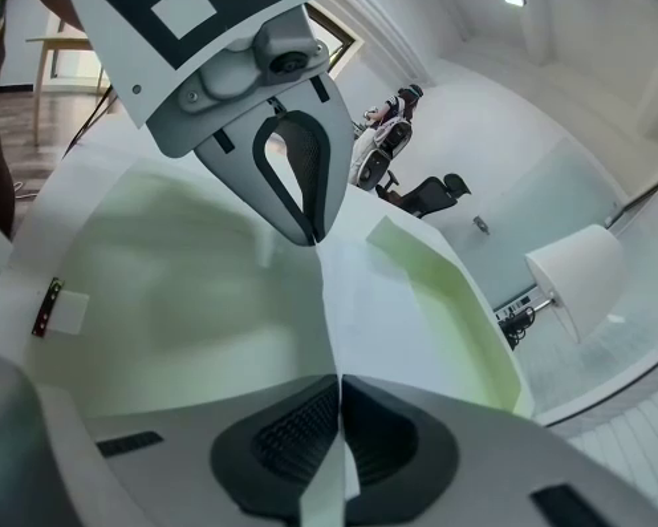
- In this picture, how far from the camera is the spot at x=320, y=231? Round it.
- The depth is 0.15 m.
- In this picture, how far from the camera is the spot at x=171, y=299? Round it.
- The depth is 0.11 m.
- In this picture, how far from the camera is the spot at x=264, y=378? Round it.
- The depth is 0.11 m.
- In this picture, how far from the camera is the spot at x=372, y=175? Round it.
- The depth is 2.02 m.
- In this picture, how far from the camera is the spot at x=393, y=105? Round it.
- The depth is 1.63 m.
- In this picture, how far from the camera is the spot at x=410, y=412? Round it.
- The depth is 0.06 m.
